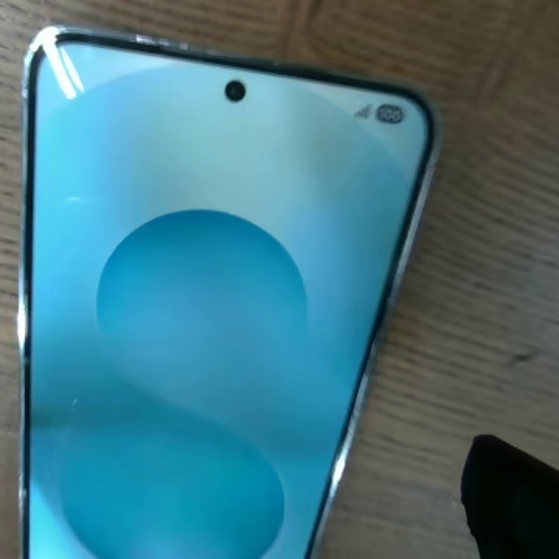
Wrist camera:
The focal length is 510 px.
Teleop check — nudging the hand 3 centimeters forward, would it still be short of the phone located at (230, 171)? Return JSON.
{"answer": false}
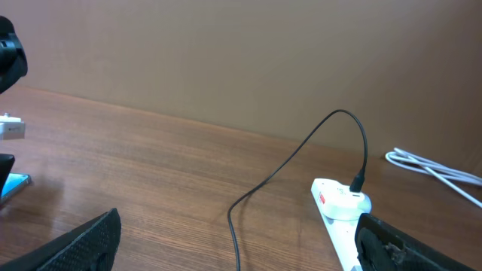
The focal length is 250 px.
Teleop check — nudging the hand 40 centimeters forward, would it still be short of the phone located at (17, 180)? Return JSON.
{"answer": false}
